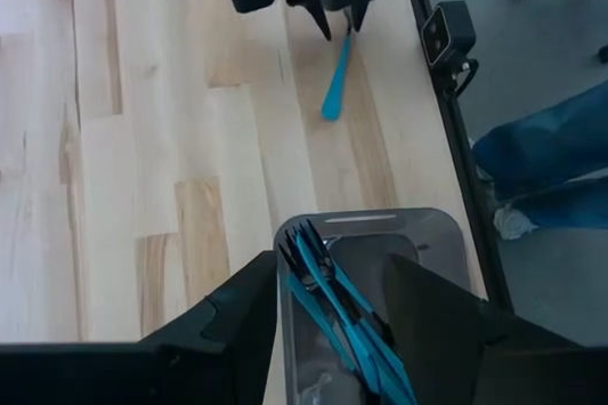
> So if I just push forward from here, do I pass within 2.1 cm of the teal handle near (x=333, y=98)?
no
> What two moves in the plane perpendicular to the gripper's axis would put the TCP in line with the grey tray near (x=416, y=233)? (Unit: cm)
right 10.2 cm / down 9.0 cm
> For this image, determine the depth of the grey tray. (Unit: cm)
34.8 cm
